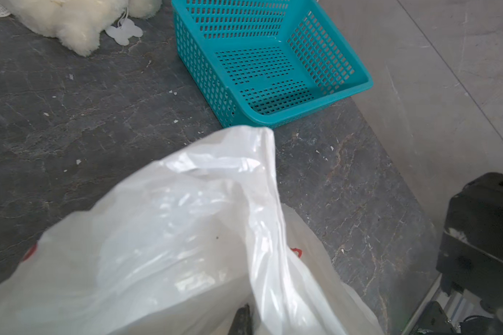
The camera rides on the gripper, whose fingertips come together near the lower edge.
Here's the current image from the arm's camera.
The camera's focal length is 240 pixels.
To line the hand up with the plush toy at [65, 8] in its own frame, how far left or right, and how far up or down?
Left: 0.237 m, up: 0.136 m
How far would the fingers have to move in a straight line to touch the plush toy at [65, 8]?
Approx. 0.407 m
